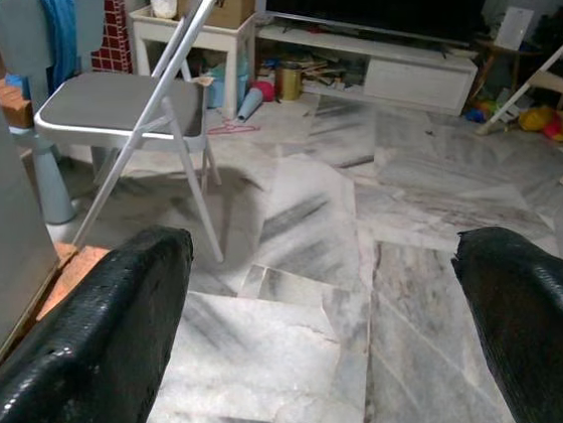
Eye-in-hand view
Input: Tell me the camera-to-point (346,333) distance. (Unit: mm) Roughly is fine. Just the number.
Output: 1016
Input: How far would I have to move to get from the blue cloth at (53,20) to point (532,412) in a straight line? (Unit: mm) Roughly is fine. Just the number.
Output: 1199
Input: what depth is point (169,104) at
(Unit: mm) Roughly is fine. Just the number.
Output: 873
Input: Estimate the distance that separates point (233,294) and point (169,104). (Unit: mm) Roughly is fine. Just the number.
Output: 504
